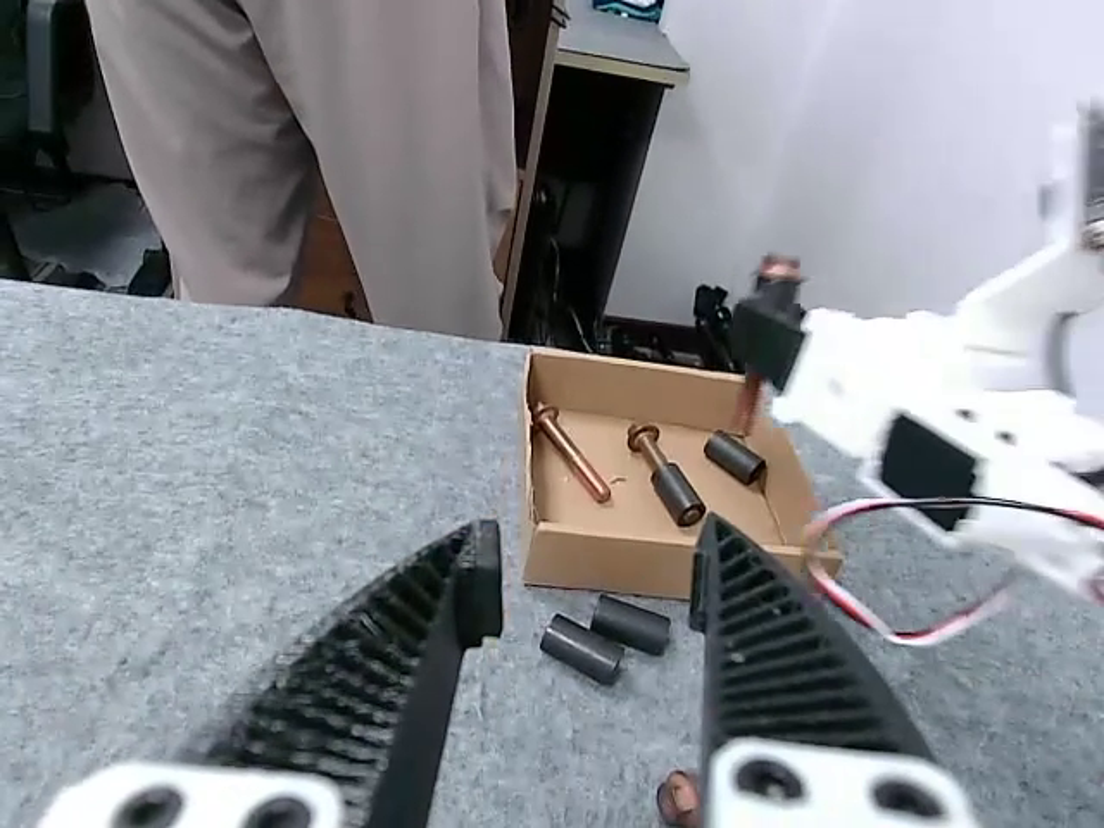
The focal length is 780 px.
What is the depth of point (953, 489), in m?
0.237
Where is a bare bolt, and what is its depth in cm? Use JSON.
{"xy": [570, 452], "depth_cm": 43.7}
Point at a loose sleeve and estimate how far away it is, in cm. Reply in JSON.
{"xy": [735, 459], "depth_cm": 43.9}
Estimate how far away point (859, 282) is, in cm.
142.5
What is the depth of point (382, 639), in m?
0.099
